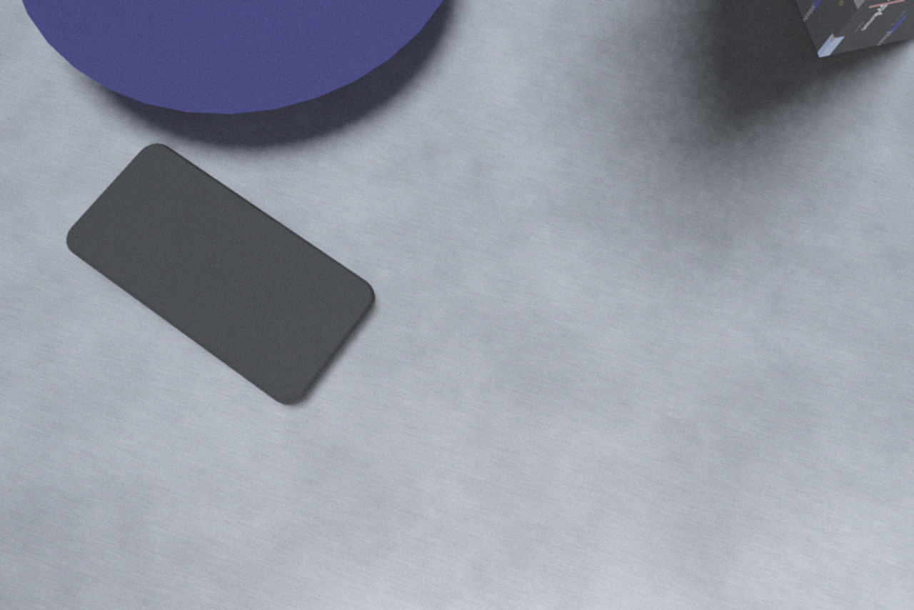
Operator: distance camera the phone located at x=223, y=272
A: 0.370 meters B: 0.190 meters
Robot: A
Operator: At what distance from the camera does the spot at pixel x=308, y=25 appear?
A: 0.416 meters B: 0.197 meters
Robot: A
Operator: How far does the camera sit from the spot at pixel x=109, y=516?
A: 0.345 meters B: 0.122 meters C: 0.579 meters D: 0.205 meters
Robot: A
